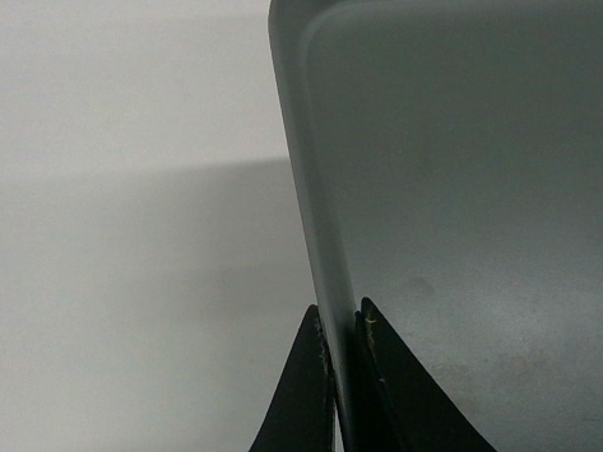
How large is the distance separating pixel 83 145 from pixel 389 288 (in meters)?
0.178

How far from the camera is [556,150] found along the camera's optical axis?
0.413 feet

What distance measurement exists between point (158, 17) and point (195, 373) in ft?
0.649

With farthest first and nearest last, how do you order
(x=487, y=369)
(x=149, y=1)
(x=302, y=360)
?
1. (x=149, y=1)
2. (x=487, y=369)
3. (x=302, y=360)

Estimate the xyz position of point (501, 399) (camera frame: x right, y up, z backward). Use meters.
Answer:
(0.038, -0.033, -0.100)

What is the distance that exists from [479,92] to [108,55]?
0.204 meters

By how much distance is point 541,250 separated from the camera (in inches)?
4.48

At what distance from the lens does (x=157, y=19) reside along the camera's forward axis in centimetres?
28.1

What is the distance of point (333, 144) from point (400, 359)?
57 millimetres

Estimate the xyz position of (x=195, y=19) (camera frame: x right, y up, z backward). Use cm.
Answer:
(-6.0, 11.7, -28.3)

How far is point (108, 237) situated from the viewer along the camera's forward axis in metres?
0.211

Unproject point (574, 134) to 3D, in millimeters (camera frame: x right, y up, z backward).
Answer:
(68, 23, -129)

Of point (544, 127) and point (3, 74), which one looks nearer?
point (544, 127)

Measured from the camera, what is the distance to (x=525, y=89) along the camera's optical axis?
0.134 meters

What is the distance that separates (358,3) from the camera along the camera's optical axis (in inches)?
5.48

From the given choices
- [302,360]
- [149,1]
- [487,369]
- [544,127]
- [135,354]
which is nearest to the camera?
[302,360]

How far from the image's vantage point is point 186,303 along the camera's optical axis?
0.667 ft

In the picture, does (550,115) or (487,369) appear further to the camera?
(550,115)

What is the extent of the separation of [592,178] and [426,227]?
44mm

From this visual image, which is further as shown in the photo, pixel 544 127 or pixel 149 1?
pixel 149 1

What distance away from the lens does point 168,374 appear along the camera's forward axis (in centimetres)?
19.4

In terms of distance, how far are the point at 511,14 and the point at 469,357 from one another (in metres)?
0.100

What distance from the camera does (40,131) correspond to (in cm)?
23.4
